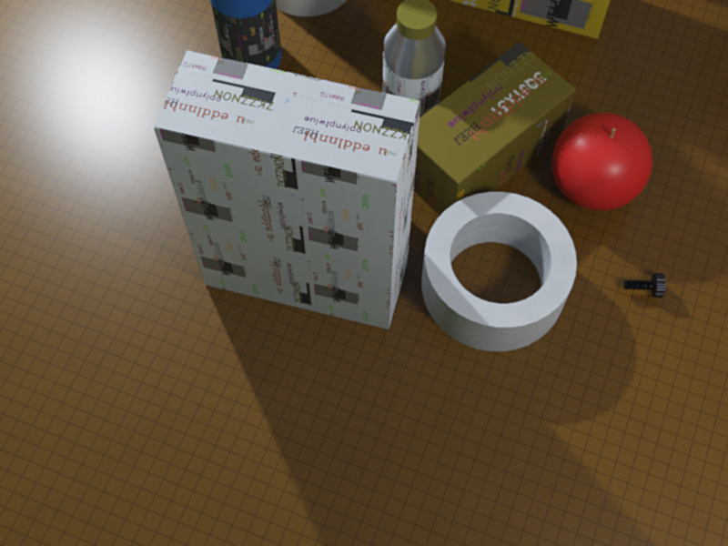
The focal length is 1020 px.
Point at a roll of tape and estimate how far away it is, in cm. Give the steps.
Position in the image: (514, 231)
Opposite edges: (471, 347), (521, 195)
Span in the image = √((521 - 471)² + (347 - 195)²) = 160 px
True span ≈ 12.2 cm
Depth = focal length · true span / span in the image = 1020 · 12.2 / 160 = 77.8 cm
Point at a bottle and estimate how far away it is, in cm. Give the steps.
Position in the image: (414, 55)
Opposite edges: (384, 56), (443, 59)
Span in the image = √((443 - 384)² + (59 - 56)²) = 59 px
True span ≈ 4.6 cm
Depth = focal length · true span / span in the image = 1020 · 4.6 / 59 = 79.5 cm
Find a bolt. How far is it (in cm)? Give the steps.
Position in the image: (651, 285)
Opposite edges: (623, 285), (664, 285)
Span in the image = 664 - 623 = 41 px
True span ≈ 3.1 cm
Depth = focal length · true span / span in the image = 1020 · 3.1 / 41 = 77.1 cm
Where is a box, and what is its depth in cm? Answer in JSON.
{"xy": [490, 128], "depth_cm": 79.2}
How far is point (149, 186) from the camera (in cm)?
84.7
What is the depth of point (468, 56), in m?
0.904
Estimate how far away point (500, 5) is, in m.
0.915
